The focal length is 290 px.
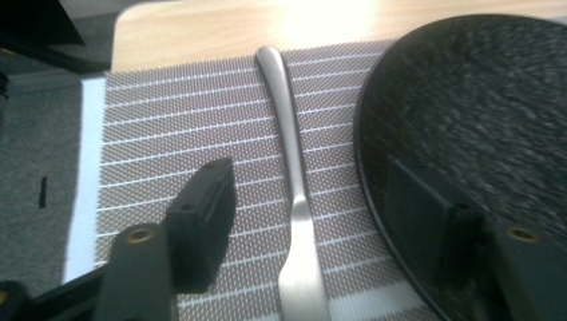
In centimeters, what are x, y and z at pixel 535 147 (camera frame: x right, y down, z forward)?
(13.9, -0.7, 15.9)

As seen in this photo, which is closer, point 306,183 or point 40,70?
point 306,183

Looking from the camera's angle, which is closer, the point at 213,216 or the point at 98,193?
the point at 213,216

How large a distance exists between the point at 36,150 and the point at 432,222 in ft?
3.826

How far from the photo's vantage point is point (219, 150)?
163 mm

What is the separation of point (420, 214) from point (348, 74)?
0.131 m

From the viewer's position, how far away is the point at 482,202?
0.143 m

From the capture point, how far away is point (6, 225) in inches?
31.77

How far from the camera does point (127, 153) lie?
0.524 ft

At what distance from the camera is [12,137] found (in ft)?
3.022

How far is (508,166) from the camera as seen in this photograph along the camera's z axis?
0.504ft

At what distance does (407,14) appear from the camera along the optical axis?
23.6cm

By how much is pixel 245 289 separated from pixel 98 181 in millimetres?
96

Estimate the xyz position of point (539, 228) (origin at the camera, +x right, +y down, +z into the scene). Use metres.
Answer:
(0.124, 0.033, 0.139)

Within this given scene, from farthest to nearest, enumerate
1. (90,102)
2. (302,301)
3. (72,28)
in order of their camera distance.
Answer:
(72,28) > (90,102) > (302,301)

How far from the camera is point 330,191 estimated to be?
0.154m

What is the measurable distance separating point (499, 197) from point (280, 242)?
0.370ft

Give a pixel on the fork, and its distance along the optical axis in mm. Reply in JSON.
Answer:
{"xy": [294, 201], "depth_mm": 151}
